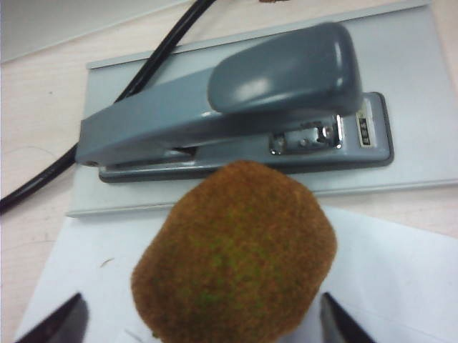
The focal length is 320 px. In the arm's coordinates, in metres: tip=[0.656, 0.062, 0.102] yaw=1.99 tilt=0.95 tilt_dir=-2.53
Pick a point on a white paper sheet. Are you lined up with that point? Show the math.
White paper sheet: at (401, 271)
Spot straight below the gripper: (202, 297)
Offset right in the picture ~ 0.063 m
Offset up in the picture ~ 0.011 m
Picture right, in the arm's axes = (cos(yaw), sin(yaw)) = (cos(1.99), sin(1.99)) = (-0.407, 0.913)
Picture up, in the arm's axes = (-sin(yaw), cos(yaw)) = (-0.913, -0.407)
Move = offset right * picture right + offset up * picture up = 0.063 * (-0.407, 0.913) + 0.011 * (-0.913, -0.407) = (-0.036, 0.053) m
Goal = tip + move = (0.656, 0.062) + (-0.036, 0.053) = (0.620, 0.115) m
Length of the move = sqrt((-0.036)**2 + 0.053**2) = 0.064 m
Lined up (within 0.02 m)? 0.064 >= 0.02, so no
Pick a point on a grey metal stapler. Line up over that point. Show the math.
Grey metal stapler: at (236, 114)
Spot straight below the gripper: (202, 297)
Offset right in the picture ~ 0.012 m
Offset up in the picture ~ 0.056 m
Picture right, in the arm's axes = (cos(yaw), sin(yaw)) = (cos(1.99), sin(1.99)) = (-0.407, 0.913)
Picture up, in the arm's axes = (-sin(yaw), cos(yaw)) = (-0.913, -0.407)
Move = offset right * picture right + offset up * picture up = 0.012 * (-0.407, 0.913) + 0.056 * (-0.913, -0.407) = (-0.056, -0.012) m
Goal = tip + move = (0.656, 0.062) + (-0.056, -0.012) = (0.600, 0.050) m
Length of the move = sqrt((-0.056)**2 + (-0.012)**2) = 0.057 m
Lined up already (within 0.02 m)? 0.057 >= 0.02, so no
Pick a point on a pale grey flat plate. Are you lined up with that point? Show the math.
Pale grey flat plate: at (415, 79)
Spot straight below the gripper: (202, 297)
Offset right in the picture ~ 0.079 m
Offset up in the picture ~ 0.091 m
Picture right, in the arm's axes = (cos(yaw), sin(yaw)) = (cos(1.99), sin(1.99)) = (-0.407, 0.913)
Picture up, in the arm's axes = (-sin(yaw), cos(yaw)) = (-0.913, -0.407)
Move = offset right * picture right + offset up * picture up = 0.079 * (-0.407, 0.913) + 0.091 * (-0.913, -0.407) = (-0.115, 0.035) m
Goal = tip + move = (0.656, 0.062) + (-0.115, 0.035) = (0.541, 0.097) m
Length of the move = sqrt((-0.115)**2 + 0.035**2) = 0.120 m
Lined up (within 0.02 m)? 0.120 >= 0.02, so no
